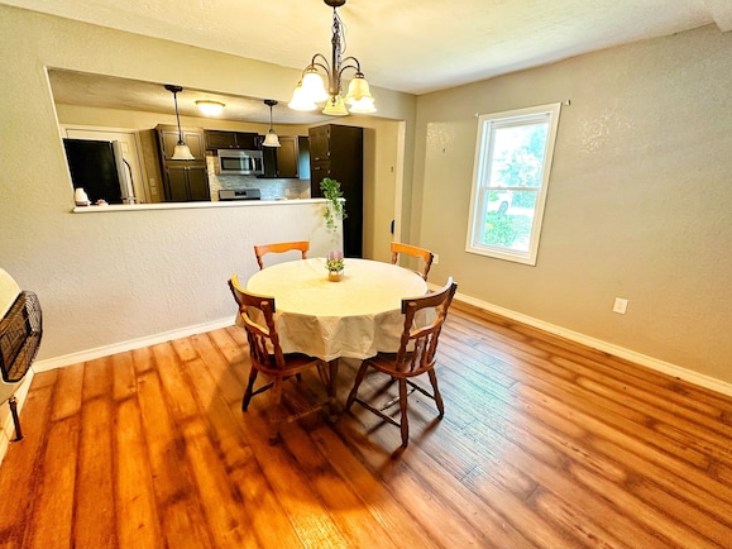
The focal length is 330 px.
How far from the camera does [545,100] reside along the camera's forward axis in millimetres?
2930

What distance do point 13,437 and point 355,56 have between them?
3432 mm

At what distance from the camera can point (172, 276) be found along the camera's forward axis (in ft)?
9.09

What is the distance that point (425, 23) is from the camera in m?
2.08

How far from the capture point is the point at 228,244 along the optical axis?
3.02m

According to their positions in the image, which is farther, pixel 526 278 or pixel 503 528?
pixel 526 278

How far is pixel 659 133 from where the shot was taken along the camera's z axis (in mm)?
2395

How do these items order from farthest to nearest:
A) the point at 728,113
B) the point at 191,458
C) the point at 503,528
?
the point at 728,113 > the point at 191,458 > the point at 503,528

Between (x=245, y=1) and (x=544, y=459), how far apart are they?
3000 millimetres

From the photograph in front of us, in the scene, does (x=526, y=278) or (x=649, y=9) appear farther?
(x=526, y=278)

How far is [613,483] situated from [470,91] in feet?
11.3

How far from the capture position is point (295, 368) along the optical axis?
5.72 feet

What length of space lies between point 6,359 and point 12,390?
0.14 meters

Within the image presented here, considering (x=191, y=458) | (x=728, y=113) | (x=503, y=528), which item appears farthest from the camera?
(x=728, y=113)

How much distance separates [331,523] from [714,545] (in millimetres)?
1552

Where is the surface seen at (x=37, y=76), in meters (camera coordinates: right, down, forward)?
(-2.08, -1.25, 1.95)

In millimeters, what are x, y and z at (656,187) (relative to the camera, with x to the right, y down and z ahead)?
(2106, -632, 2456)

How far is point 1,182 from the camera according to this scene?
6.46 ft

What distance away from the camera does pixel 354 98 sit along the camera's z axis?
176 cm

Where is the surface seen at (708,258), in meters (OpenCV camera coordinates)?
(2.32, -0.11, 2.32)

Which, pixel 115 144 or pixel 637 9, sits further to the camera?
pixel 115 144

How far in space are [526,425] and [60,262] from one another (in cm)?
333

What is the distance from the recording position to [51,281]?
225 cm
